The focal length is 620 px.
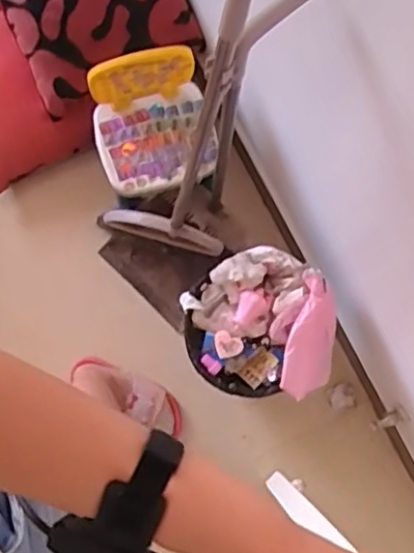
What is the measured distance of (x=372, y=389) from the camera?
1300 millimetres

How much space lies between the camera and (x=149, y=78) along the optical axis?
107.5 cm

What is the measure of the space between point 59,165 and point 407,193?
670 mm

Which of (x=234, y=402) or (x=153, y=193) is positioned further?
(x=234, y=402)

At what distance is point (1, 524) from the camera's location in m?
0.48

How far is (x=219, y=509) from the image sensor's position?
365 millimetres

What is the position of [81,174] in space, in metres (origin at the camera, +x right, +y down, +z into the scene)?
(-0.253, -0.206, 1.248)

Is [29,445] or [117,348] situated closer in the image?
[29,445]

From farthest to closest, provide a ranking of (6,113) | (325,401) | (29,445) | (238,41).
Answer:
(325,401) > (6,113) > (238,41) > (29,445)

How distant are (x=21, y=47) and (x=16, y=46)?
0.034ft

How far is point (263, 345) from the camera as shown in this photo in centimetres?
109.2

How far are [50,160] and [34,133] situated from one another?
71mm

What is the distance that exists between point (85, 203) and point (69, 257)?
0.13m

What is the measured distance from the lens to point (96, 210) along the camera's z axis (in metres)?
1.26

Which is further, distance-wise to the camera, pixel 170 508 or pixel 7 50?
pixel 7 50

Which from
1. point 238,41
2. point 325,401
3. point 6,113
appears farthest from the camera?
point 325,401

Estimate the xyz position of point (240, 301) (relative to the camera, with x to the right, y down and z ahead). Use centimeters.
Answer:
(5.9, 4.2, 109.7)

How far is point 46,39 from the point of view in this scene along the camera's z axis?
107.0cm

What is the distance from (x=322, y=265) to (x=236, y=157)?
269 mm

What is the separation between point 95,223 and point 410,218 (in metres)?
0.61

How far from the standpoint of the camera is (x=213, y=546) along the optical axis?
1.215 feet

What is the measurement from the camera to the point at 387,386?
122.8 cm

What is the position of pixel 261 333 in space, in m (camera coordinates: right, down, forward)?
(0.094, 0.098, 1.095)
